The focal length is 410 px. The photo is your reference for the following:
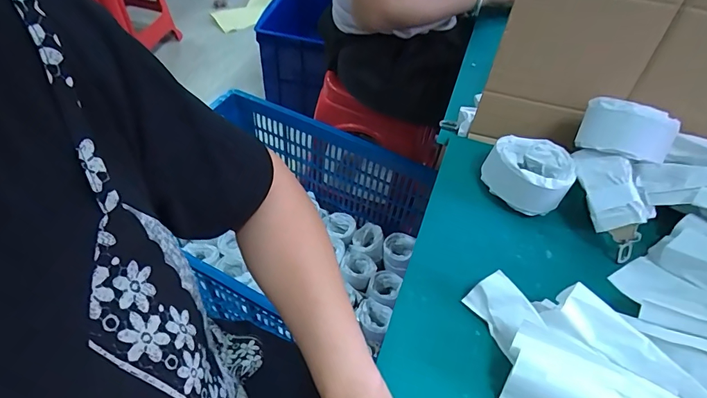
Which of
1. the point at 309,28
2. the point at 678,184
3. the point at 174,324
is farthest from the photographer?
the point at 309,28

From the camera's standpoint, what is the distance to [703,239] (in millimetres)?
445

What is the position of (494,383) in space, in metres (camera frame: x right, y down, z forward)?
(0.128, 0.167, 0.372)

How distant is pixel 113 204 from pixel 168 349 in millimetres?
86

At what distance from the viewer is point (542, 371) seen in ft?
1.118

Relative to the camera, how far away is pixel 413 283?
44.0cm

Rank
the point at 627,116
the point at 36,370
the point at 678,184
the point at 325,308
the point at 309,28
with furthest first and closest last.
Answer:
the point at 309,28 → the point at 678,184 → the point at 627,116 → the point at 325,308 → the point at 36,370

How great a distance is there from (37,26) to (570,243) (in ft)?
1.691

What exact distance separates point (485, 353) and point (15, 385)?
357mm

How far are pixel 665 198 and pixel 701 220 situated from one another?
4.0cm

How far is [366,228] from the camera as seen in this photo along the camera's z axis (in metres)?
1.221

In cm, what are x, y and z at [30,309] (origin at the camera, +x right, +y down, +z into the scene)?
(-13.6, 4.6, 16.7)

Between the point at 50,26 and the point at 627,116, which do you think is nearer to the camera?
the point at 50,26

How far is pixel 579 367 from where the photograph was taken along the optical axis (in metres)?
0.341

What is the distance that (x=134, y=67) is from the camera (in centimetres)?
22.3

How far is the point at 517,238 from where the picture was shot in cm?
47.5

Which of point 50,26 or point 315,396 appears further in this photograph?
point 315,396

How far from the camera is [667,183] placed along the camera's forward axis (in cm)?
48.9

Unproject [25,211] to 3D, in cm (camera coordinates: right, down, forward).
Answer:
(-13.6, 0.5, 16.5)

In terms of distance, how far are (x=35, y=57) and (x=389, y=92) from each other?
0.758 m

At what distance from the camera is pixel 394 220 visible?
3.893ft

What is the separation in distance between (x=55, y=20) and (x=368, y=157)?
89.5 centimetres

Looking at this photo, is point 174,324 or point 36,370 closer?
point 36,370
